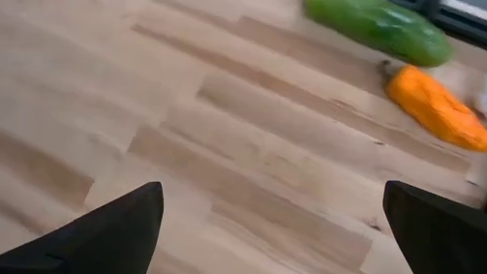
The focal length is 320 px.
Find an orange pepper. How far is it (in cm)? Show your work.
Location: (416, 92)
Edge pixels: (395, 74), (486, 150)
Size in pixels = √((486 - 395)² + (150 - 74)²) = 119 px
Physical size ≈ 11.8 cm
Depth = focal length × physical size / size in pixels = 320 × 11.8 / 119 = 31.7 cm
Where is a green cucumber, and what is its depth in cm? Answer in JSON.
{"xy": [380, 24], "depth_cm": 31.9}
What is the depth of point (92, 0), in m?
0.391
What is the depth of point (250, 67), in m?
0.364
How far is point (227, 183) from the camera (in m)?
0.349
